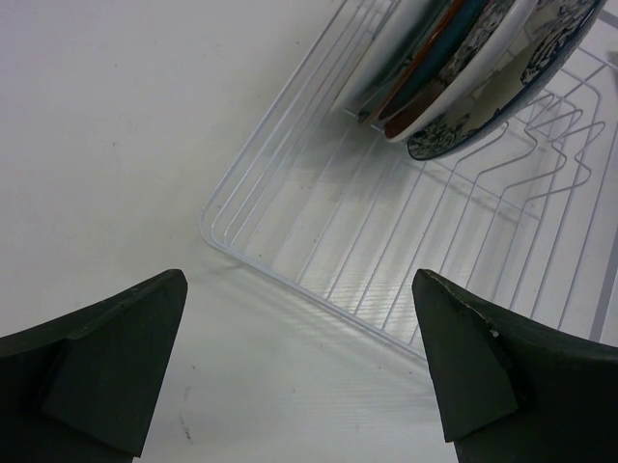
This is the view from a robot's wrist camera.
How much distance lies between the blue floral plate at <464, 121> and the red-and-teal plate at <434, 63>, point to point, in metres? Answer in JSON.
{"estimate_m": 0.06}
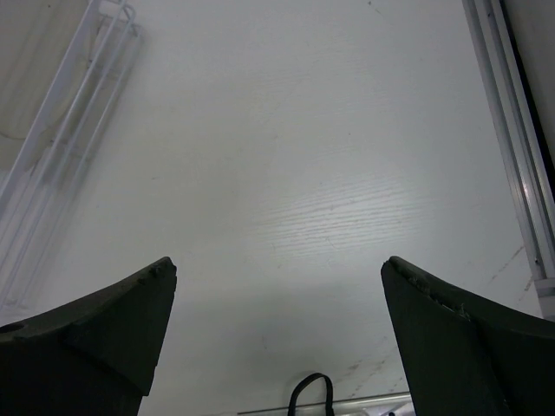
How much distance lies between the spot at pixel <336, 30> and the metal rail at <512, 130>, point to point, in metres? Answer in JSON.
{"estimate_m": 0.23}
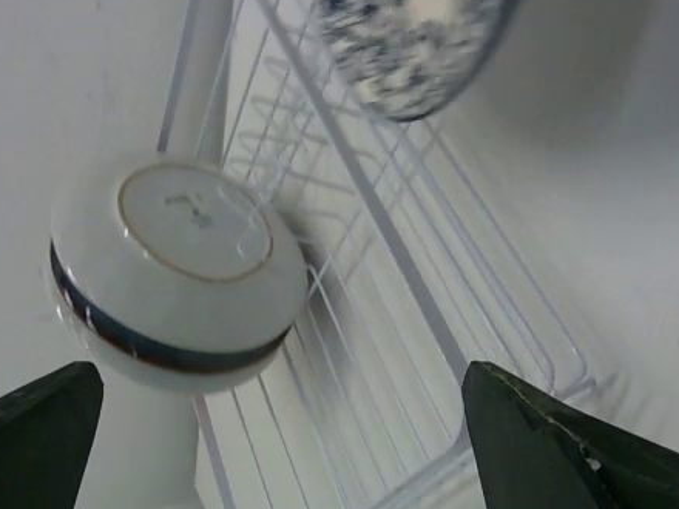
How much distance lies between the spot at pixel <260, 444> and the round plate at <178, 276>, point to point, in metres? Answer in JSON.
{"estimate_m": 0.32}
